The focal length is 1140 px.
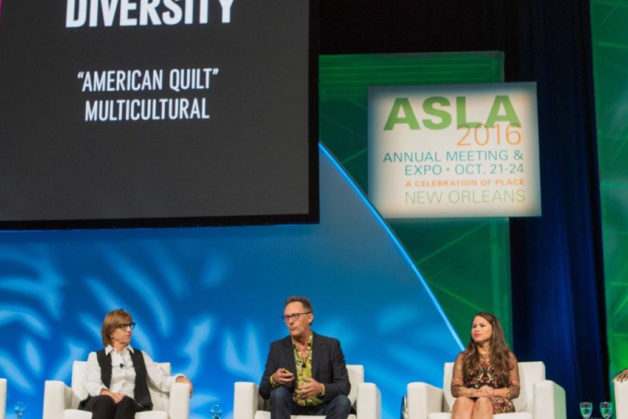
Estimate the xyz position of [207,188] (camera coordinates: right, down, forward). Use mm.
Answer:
(-532, -103, 5679)

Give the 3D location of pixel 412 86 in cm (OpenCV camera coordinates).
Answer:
(57, -71, 657)

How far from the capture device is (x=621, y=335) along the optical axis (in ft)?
20.7

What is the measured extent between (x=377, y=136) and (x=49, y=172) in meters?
1.91

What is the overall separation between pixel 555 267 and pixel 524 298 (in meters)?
0.25

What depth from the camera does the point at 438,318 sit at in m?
6.07

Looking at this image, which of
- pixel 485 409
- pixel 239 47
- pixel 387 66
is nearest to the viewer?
pixel 485 409

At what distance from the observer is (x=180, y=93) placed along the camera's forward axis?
5.77 m

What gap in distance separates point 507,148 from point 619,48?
2.97ft

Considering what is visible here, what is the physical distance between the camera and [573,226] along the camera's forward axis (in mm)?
6765

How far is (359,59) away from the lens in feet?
23.2

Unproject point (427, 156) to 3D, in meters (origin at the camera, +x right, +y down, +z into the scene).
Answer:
(0.65, -0.30, 6.55)

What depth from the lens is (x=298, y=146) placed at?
18.7 feet

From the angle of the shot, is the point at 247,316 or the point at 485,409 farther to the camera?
the point at 247,316

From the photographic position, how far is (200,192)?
568 centimetres

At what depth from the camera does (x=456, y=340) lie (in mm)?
6043

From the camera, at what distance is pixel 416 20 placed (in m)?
7.15

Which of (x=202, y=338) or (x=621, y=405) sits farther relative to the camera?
(x=202, y=338)

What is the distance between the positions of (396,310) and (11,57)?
240 cm

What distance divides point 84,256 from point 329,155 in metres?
1.43

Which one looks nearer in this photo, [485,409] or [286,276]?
[485,409]

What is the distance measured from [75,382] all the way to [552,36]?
3656 mm

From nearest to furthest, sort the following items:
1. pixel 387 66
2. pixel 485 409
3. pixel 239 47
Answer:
pixel 485 409
pixel 239 47
pixel 387 66
